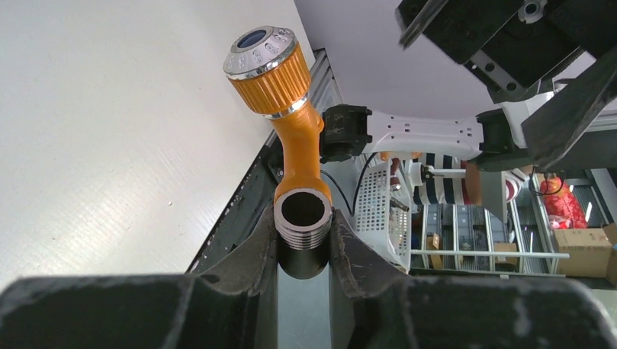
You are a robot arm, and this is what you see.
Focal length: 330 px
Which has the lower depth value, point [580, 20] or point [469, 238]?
point [580, 20]
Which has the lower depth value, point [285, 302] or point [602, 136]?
point [285, 302]
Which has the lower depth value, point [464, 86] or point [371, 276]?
point [371, 276]
